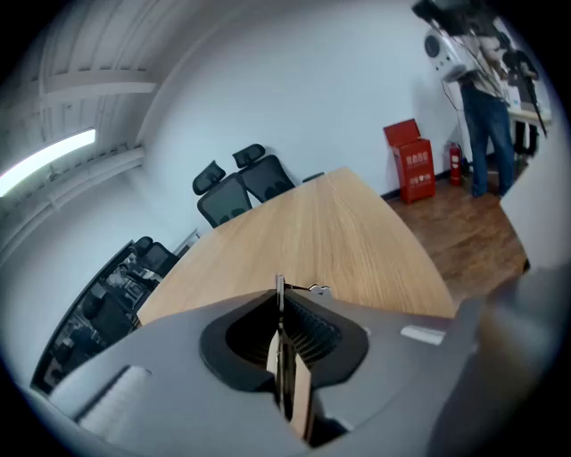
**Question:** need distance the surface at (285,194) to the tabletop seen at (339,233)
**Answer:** Roughly 0.476 metres.

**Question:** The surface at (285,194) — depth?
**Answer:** Roughly 0.657 metres.

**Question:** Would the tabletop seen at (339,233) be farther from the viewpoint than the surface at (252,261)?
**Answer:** No.

